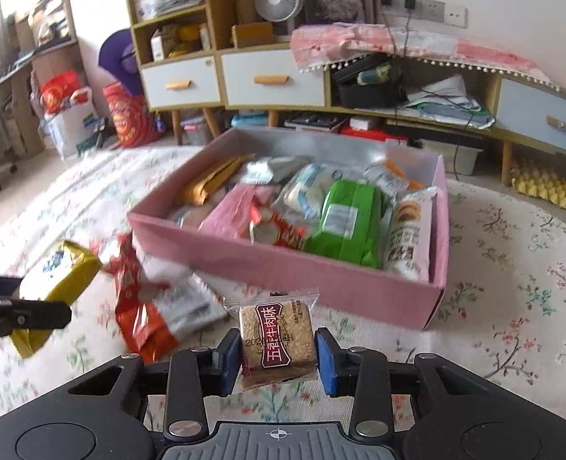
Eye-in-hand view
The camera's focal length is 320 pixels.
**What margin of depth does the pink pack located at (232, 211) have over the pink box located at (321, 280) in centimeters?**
5.7

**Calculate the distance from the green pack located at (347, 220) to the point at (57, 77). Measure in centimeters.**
188.5

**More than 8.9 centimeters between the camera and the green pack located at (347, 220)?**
yes

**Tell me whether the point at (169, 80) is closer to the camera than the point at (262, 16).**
no

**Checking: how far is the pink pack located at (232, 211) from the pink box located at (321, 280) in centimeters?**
10.0

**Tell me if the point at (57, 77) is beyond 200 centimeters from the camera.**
no

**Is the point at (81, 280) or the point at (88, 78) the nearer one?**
point at (81, 280)

